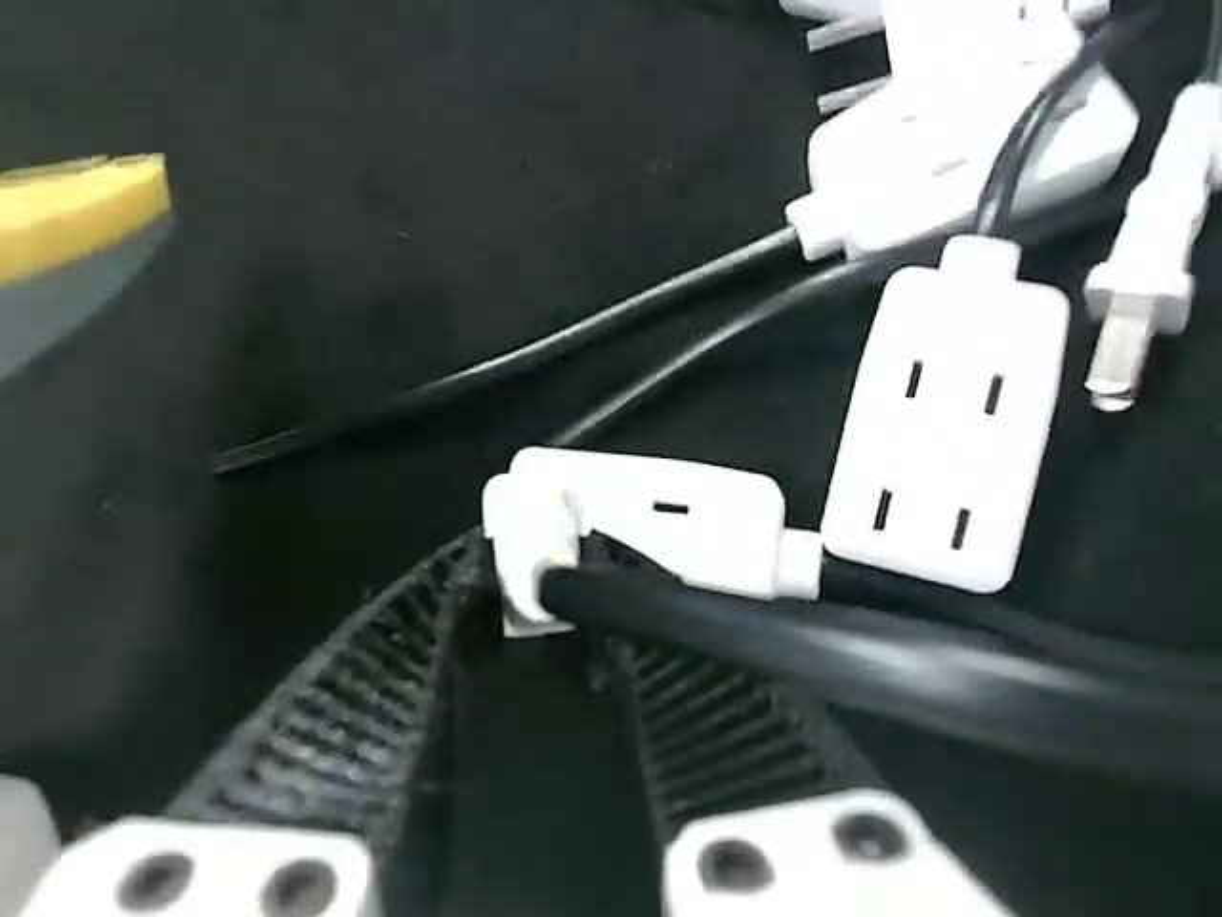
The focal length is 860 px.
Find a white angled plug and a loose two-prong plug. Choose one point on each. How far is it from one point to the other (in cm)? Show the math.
White angled plug: at (650, 522), depth ≈ 14.7 cm
Loose two-prong plug: at (1146, 237), depth ≈ 14.4 cm
Difference across the image ≈ 9.5 cm
Depth difference = 14.7 − 14.4 = 0.3 cm
Straight-line distance = √(difference across the image² + depth difference²) = √(9.5² + 0.3²) = 9.5 cm
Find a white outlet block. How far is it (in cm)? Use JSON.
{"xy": [946, 440], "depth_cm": 14.2}
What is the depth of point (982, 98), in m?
0.16
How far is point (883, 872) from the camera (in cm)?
7.4
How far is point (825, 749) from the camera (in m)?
0.09
